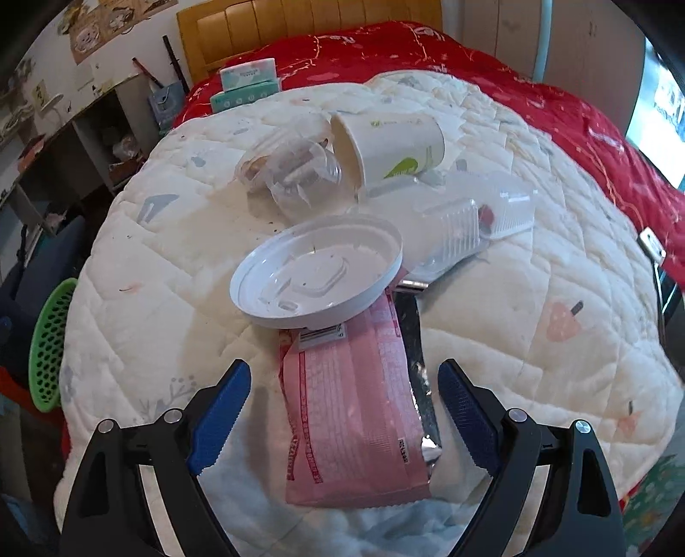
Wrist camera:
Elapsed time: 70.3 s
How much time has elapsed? 70.3 s
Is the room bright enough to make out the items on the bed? Yes, the light is good enough to see the items on the bed clearly.
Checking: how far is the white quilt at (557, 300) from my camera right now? 11.6cm
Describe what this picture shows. A gripper's two jaws reach over a bed with a pale quilt, where a pink wrapper, a white lid, a paper cup and some clear plastic containers are piled together.
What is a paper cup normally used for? Holding drinks
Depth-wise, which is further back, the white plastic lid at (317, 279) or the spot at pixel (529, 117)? The spot at pixel (529, 117)
